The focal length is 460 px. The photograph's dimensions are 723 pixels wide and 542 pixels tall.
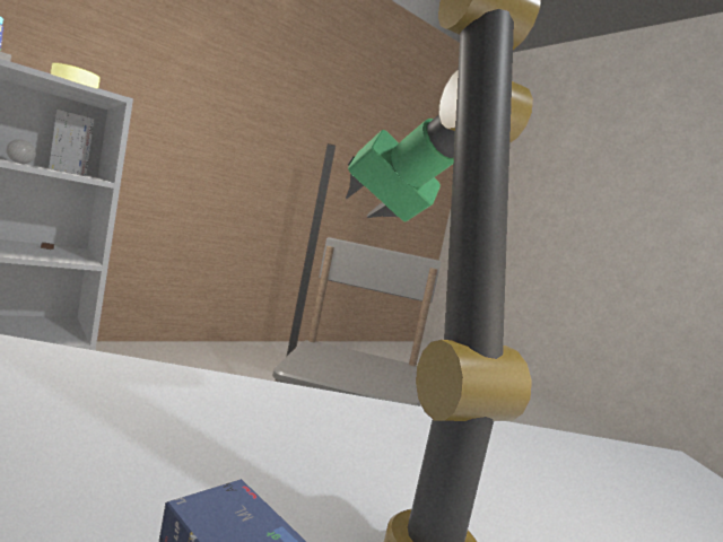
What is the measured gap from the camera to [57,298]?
4.649ft

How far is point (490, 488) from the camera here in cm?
64.5

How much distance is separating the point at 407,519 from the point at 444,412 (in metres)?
0.149

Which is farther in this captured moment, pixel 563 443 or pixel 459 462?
pixel 563 443

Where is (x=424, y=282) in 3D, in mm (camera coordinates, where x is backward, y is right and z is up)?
(-1653, 224, -42)

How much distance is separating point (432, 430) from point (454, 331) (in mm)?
99

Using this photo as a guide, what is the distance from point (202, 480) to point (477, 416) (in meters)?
0.327

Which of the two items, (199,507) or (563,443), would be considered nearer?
(199,507)

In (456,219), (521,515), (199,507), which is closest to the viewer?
(199,507)

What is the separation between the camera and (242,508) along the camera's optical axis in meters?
0.208

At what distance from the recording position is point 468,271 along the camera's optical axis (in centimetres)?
43.6

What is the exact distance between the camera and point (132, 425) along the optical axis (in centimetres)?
61.8

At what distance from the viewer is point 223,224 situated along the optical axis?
2848 millimetres

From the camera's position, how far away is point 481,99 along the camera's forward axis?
460mm

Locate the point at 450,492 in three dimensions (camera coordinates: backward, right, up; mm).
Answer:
(-426, 82, -204)

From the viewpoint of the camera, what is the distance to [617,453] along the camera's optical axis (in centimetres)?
86.8

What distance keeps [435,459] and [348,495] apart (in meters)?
0.180

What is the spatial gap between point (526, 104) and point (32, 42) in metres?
2.493

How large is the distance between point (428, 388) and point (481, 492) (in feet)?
0.943

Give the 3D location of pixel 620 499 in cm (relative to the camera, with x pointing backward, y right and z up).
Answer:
(-69.0, 38.6, -34.1)

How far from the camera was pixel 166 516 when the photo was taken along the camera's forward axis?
0.202 meters

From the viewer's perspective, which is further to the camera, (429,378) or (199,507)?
(429,378)

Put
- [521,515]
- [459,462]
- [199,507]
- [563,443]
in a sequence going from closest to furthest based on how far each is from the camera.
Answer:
[199,507], [459,462], [521,515], [563,443]
